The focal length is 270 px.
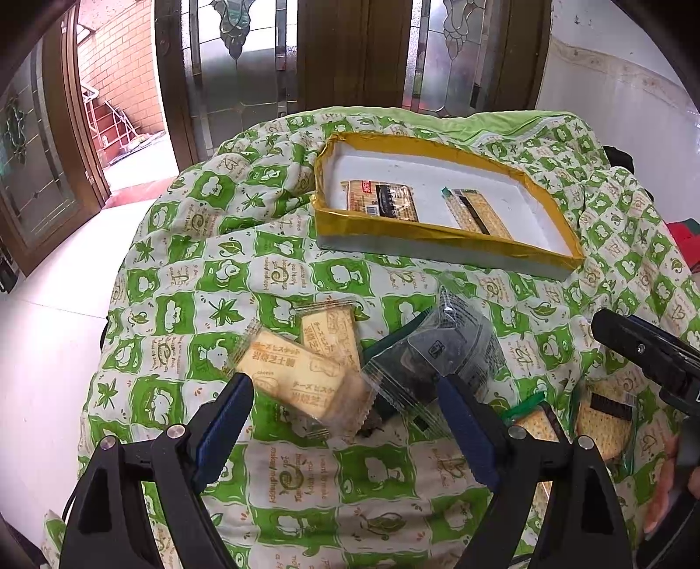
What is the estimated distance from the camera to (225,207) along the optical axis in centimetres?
23.6

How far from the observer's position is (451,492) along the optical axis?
0.388 ft

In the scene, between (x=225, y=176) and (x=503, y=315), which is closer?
(x=503, y=315)

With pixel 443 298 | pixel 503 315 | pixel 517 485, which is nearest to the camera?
pixel 517 485

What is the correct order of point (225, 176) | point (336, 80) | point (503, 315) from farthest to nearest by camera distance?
1. point (336, 80)
2. point (225, 176)
3. point (503, 315)

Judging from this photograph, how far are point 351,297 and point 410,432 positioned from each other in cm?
10.2

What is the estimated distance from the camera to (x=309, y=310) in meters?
0.189

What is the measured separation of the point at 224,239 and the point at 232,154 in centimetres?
11.0

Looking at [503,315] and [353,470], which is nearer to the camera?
[353,470]

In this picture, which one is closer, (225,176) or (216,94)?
(225,176)

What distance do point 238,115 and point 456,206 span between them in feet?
3.651

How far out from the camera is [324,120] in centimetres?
35.4

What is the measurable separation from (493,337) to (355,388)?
0.101 metres

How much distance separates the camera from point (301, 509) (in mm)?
110

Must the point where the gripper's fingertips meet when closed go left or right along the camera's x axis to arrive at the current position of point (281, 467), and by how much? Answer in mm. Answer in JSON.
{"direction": "left", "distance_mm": 36}

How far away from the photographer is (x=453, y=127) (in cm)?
50.0

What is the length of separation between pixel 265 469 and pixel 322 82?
3.796 ft

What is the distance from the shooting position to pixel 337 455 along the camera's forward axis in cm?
13.7

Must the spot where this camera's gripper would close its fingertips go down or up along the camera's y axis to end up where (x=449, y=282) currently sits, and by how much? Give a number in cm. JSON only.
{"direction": "up", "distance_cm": 5.0}

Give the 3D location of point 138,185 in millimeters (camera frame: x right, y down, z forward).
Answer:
(-1456, -815, 1325)

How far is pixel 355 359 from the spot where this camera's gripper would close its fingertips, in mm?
36

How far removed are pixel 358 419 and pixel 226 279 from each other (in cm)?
14.0

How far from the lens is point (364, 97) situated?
83.3 centimetres

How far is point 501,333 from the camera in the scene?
0.196 metres

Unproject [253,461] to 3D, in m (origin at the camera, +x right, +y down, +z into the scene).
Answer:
(-0.052, 0.089, 0.124)

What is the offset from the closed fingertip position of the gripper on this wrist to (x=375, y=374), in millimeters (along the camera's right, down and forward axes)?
(16, 6, 13)

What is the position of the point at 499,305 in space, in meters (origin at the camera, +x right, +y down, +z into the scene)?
(0.135, 0.003, 0.207)
